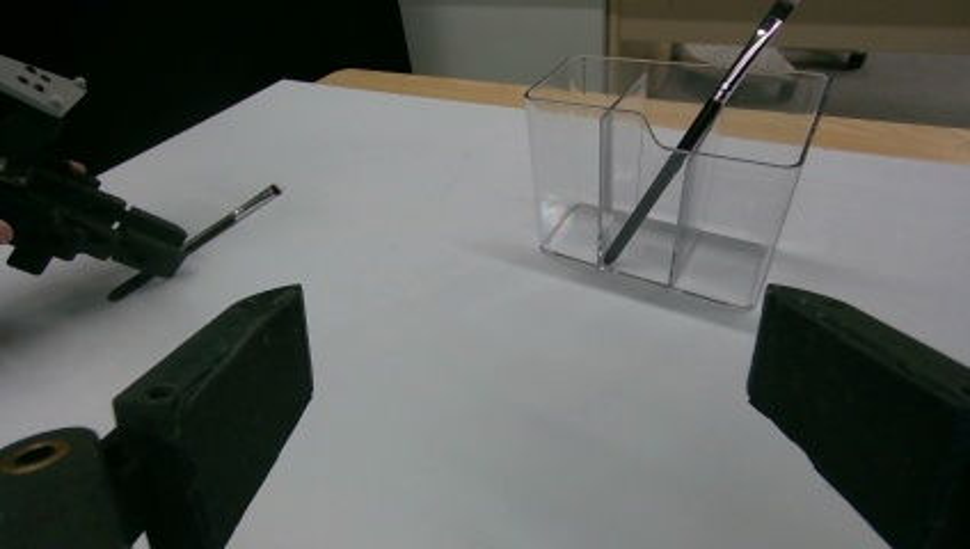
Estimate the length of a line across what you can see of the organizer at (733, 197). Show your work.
Real size ≈ 12.3 cm
Edges: (535, 171), (792, 190)
Size in pixels = √((792 - 535)² + (190 - 171)²) = 258 px
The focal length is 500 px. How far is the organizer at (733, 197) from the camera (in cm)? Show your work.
Distance from the camera = focal length × real size / size in pixels = 500 × 12.3 / 258 = 23.8 cm
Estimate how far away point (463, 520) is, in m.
0.198
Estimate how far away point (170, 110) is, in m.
1.268
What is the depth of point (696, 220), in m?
0.236
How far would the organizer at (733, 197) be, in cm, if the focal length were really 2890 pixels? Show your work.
Distance from the camera = focal length × real size / size in pixels = 2890 × 12.3 / 258 = 137.8 cm
